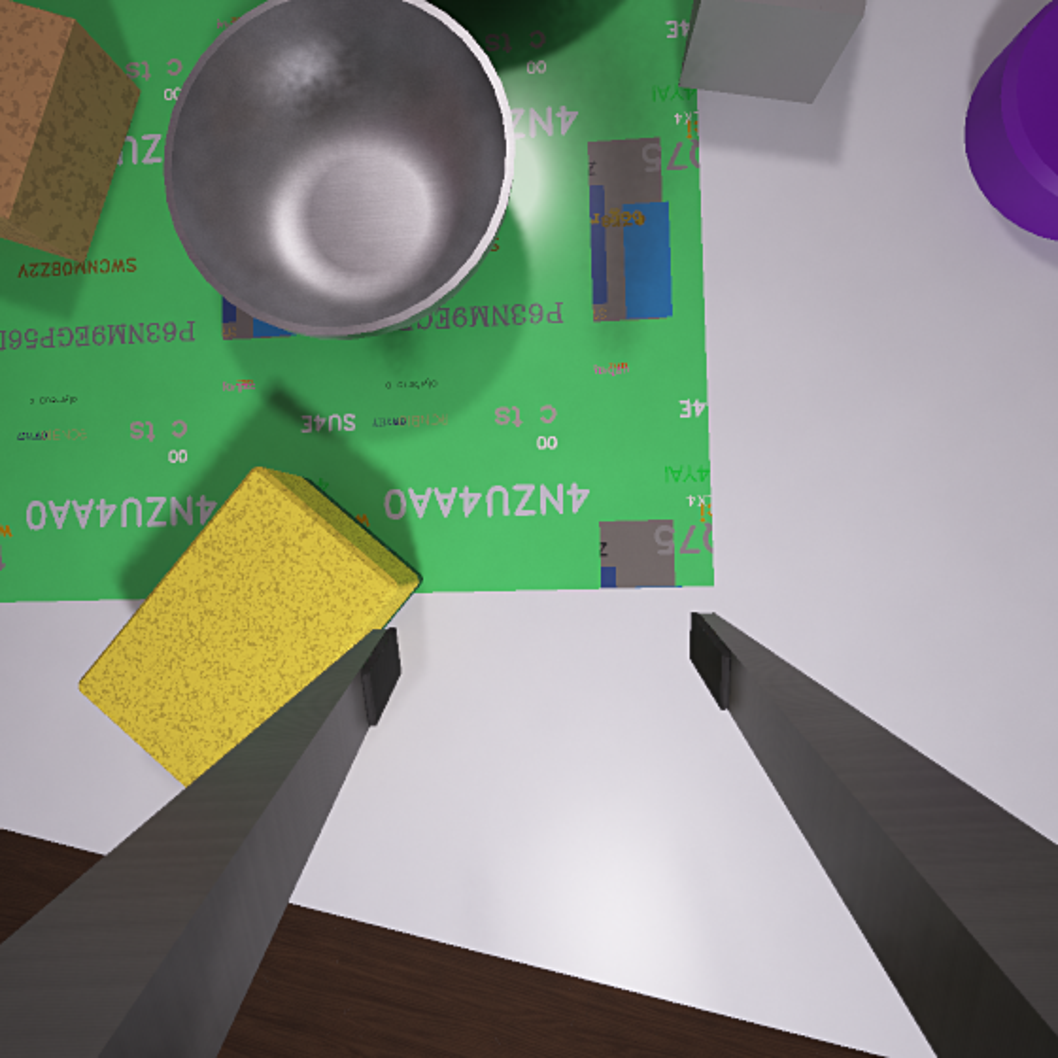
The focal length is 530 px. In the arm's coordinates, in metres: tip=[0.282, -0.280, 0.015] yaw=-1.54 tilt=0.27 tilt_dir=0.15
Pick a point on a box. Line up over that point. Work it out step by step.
Box: at (57, 129)
Spot straight below the gripper: (549, 598)
Error right in the picture ≈ -0.179 m
Error up in the picture ≈ 0.193 m
Picture right, in the arm's axes = (cos(yaw), sin(yaw)) = (cos(-1.54), sin(-1.54)) = (0.031, -1.000)
Picture up, in the arm's axes = (-sin(yaw), cos(yaw)) = (1.000, 0.031)
Move = error right · picture right + error up · picture up = -0.179 · (0.031, -1.000) + 0.193 · (1.000, 0.031) = (0.187, 0.185) m
New position = tip + move = (0.282, -0.280) + (0.187, 0.185) = (0.469, -0.095) m
Length of the move = √(0.187² + 0.185²) = 0.263 m
Already lined up (within 0.02 m)? 0.263 ≥ 0.02, so no
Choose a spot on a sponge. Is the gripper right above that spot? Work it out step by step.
Sponge: at (246, 620)
Spot straight below the gripper: (549, 598)
Error right in the picture ≈ -0.105 m
Error up in the picture ≈ 0.001 m
Picture right, in the arm's axes = (cos(yaw), sin(yaw)) = (cos(-1.54), sin(-1.54)) = (0.031, -1.000)
Picture up, in the arm's axes = (-sin(yaw), cos(yaw)) = (1.000, 0.031)
Move = error right · picture right + error up · picture up = -0.105 · (0.031, -1.000) + 0.001 · (1.000, 0.031) = (-0.002, 0.105) m
New position = tip + move = (0.282, -0.280) + (-0.002, 0.105) = (0.280, -0.175) m
Length of the move = √((-0.002)² + 0.105²) = 0.105 m
Lined up (within 0.02 m)? 0.105 ≥ 0.02, so no
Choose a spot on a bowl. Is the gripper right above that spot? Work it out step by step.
Bowl: at (341, 163)
Spot straight below the gripper: (549, 598)
Error right in the picture ≈ -0.077 m
Error up in the picture ≈ 0.185 m
Picture right, in the arm's axes = (cos(yaw), sin(yaw)) = (cos(-1.54), sin(-1.54)) = (0.031, -1.000)
Picture up, in the arm's axes = (-sin(yaw), cos(yaw)) = (1.000, 0.031)
Move = error right · picture right + error up · picture up = -0.077 · (0.031, -1.000) + 0.185 · (1.000, 0.031) = (0.183, 0.083) m
New position = tip + move = (0.282, -0.280) + (0.183, 0.083) = (0.465, -0.197) m
Length of the move = √(0.183² + 0.083²) = 0.201 m
Lined up (within 0.02 m)? 0.201 ≥ 0.02, so no
